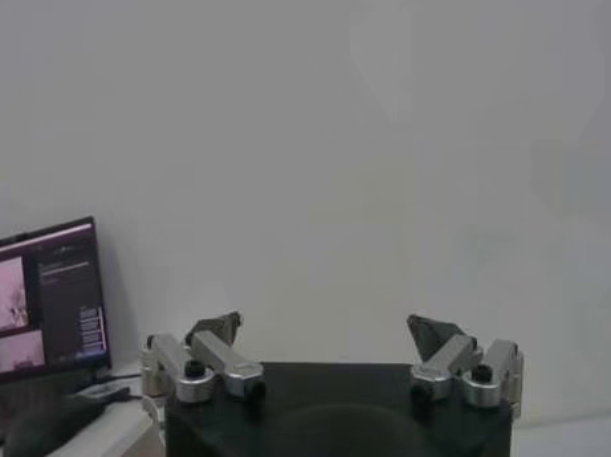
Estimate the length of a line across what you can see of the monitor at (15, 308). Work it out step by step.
Real size ≈ 22.6 cm
Edges: (3, 240), (27, 376)
Apparent size = √((27 − 3)² + (376 − 240)²) = 138 px
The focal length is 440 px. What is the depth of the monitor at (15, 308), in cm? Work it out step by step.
Distance from the camera = focal length × real size / apparent size = 440 × 22.6 / 138 = 72.1 cm
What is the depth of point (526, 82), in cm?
60.8
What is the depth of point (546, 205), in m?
0.61
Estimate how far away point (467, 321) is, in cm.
63.0
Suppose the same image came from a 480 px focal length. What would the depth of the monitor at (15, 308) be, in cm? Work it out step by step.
Distance from the camera = focal length × real size / apparent size = 480 × 22.6 / 138 = 78.6 cm
